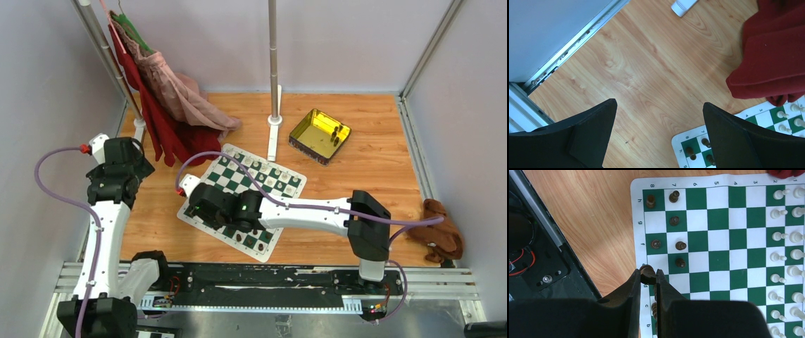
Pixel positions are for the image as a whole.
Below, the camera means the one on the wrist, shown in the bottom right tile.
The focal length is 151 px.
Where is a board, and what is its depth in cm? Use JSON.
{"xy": [719, 229], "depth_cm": 26.7}
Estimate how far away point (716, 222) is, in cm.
26.6
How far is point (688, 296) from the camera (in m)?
0.275
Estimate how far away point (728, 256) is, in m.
0.273
